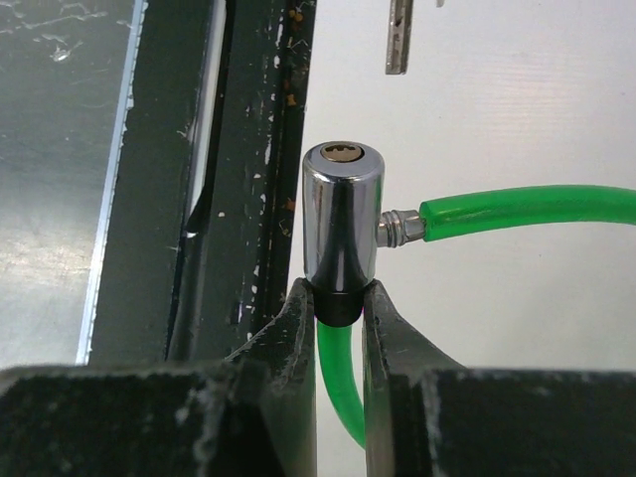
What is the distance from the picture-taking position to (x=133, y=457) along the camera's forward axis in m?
0.031

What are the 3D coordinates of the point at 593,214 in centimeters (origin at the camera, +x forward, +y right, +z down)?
(13.1, 8.8, -0.8)

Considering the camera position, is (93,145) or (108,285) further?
(93,145)

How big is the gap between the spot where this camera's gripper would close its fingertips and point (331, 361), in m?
0.024

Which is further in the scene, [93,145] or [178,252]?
[93,145]

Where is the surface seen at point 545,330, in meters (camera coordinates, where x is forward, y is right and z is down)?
(0.272, 0.150, 0.061)

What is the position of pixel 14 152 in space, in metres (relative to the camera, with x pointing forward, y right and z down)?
(0.357, -0.245, -0.069)

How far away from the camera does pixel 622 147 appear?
285 mm

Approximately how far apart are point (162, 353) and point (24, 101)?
0.242 meters

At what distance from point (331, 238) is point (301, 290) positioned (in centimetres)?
2.4

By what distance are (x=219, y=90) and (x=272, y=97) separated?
0.046 meters

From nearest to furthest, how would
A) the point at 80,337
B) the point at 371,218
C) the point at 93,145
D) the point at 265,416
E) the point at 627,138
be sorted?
the point at 265,416 → the point at 371,218 → the point at 627,138 → the point at 80,337 → the point at 93,145

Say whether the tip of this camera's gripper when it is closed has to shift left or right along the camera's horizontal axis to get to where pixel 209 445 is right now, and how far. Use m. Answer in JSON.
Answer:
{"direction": "left", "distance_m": 0.017}

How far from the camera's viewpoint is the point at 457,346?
28.0 cm

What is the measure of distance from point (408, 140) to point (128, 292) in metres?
0.233

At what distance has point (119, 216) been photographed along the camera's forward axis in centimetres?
33.1

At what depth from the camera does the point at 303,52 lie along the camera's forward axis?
0.343m

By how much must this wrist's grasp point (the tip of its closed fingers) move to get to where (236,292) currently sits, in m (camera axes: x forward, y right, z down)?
(0.159, -0.066, 0.020)

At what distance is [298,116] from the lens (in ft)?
1.095

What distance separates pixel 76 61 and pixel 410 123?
0.281m

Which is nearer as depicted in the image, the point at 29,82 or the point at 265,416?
the point at 265,416

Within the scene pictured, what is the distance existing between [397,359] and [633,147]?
0.301 metres

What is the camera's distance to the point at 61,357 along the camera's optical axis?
319 mm

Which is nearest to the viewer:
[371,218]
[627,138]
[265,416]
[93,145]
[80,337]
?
[265,416]

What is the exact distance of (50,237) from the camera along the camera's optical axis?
338 mm

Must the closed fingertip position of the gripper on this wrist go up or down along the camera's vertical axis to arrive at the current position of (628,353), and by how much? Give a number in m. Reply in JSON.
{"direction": "down", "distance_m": 0.056}

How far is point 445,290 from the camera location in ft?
0.944
